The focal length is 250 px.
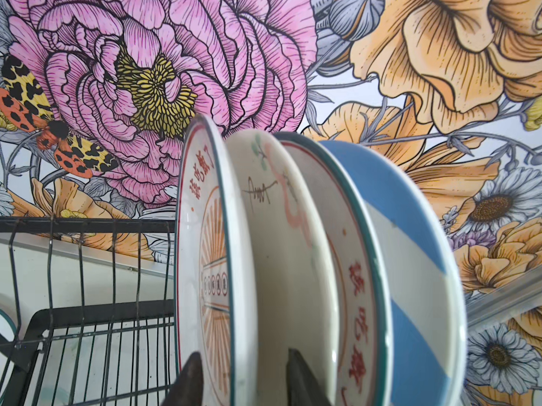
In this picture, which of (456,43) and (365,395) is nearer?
(365,395)

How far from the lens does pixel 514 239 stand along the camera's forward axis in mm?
475

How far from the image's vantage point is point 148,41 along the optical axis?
270 mm

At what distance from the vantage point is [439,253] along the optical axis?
11.1cm

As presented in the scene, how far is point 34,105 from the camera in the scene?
30.1 cm

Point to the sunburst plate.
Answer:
[209,254]

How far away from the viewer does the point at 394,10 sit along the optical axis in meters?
0.271

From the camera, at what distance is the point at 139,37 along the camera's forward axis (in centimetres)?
26.7

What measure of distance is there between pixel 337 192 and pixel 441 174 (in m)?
0.347

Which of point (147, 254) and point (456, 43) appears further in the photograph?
point (147, 254)

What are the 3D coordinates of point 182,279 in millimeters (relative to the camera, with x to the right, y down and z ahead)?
(-72, 58, 194)

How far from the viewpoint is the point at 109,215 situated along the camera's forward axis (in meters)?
0.415

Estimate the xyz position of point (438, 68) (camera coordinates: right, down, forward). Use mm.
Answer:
(178, -135, 305)

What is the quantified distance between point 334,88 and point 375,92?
0.159ft

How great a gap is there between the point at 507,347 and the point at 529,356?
3.4cm

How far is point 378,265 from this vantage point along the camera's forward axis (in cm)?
9.2

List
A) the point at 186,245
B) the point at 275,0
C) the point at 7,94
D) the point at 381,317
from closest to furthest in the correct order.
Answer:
the point at 381,317
the point at 186,245
the point at 275,0
the point at 7,94

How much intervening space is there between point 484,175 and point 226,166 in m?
0.431
